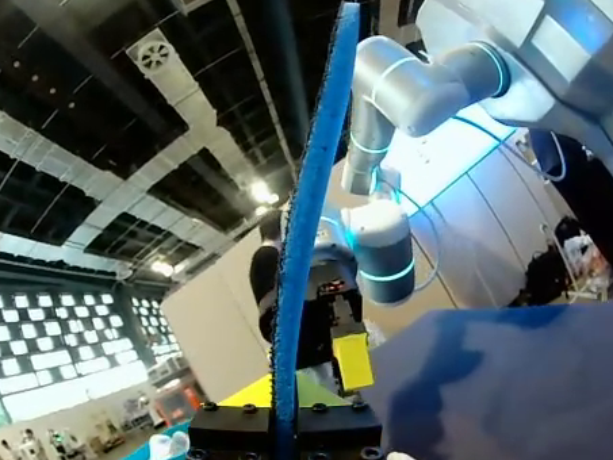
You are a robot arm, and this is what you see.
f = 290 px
Question: Can you tell how far the point at (73, 133) is from the camera?
A: 22.8 ft
B: 3.6 ft
C: 6.6 ft
D: 12.3 ft
Answer: D

Question: So how far away from us is the point at (186, 107) in this picture?
A: 28.9 ft
B: 54.3 ft
C: 8.2 ft
D: 15.4 ft
Answer: D

Question: Give me the range from the camera to the point at (429, 382).
A: 2.9 ft
B: 5.9 ft
C: 1.5 ft
D: 11.7 ft
Answer: C

